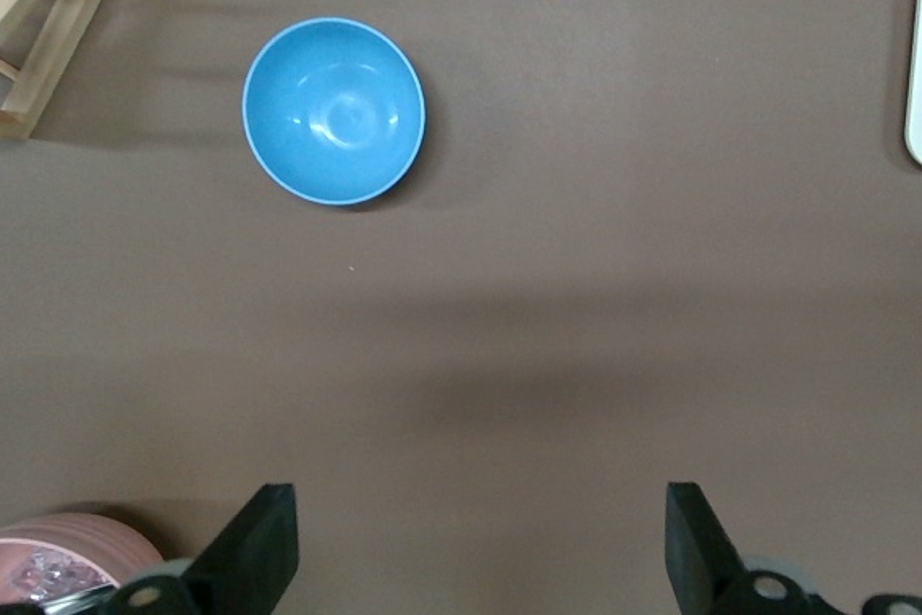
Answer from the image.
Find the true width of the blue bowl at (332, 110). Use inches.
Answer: 5.3 inches
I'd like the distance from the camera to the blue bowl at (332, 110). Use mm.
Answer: 496 millimeters
